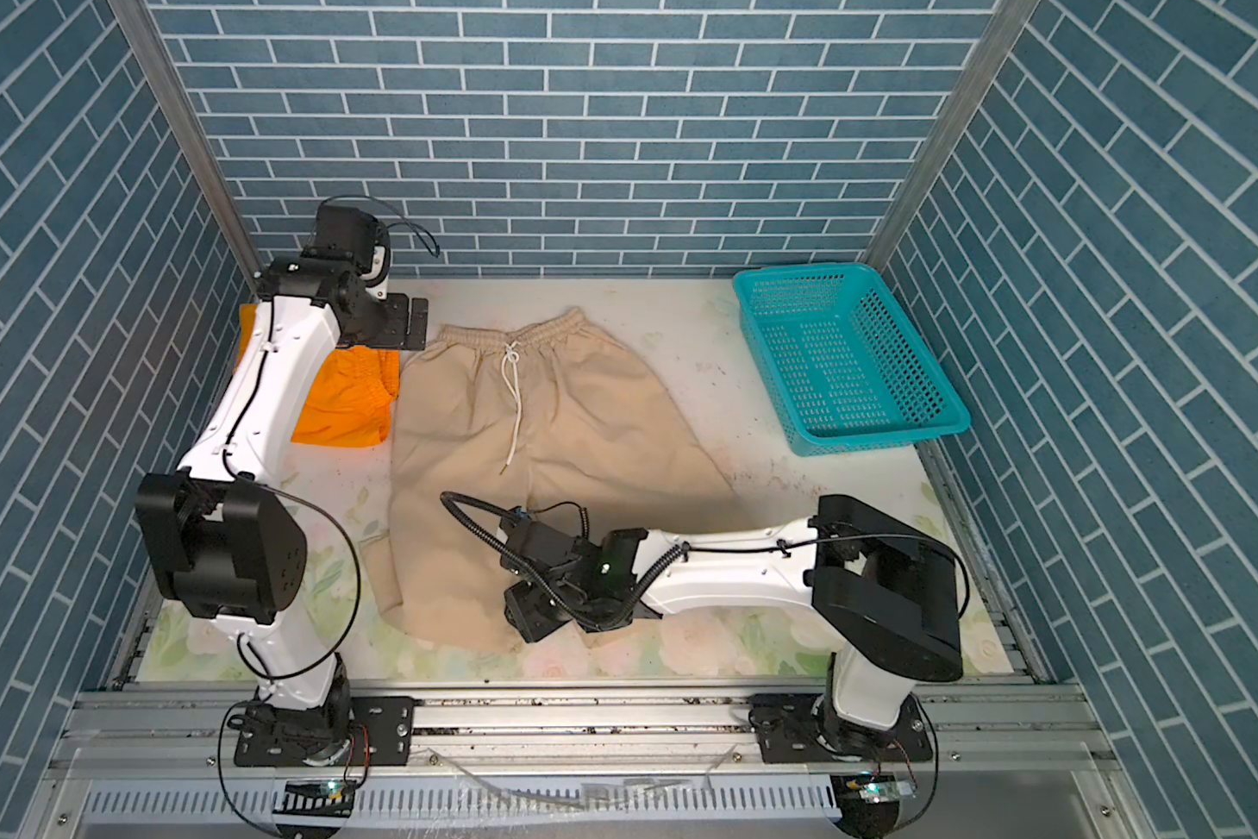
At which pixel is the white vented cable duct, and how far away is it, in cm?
(426, 803), 71.0 cm
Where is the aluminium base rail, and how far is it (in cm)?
(1046, 729), 76.6 cm
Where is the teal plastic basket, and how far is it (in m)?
(842, 373), 1.107 m
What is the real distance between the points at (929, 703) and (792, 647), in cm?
16.9
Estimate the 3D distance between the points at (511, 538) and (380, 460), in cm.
36.3
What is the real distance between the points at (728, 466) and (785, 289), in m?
0.362
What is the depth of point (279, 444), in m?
0.512
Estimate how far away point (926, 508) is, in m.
0.955
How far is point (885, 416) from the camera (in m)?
1.053
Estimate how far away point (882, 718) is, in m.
0.618
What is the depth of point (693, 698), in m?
0.787
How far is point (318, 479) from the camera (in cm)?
97.7
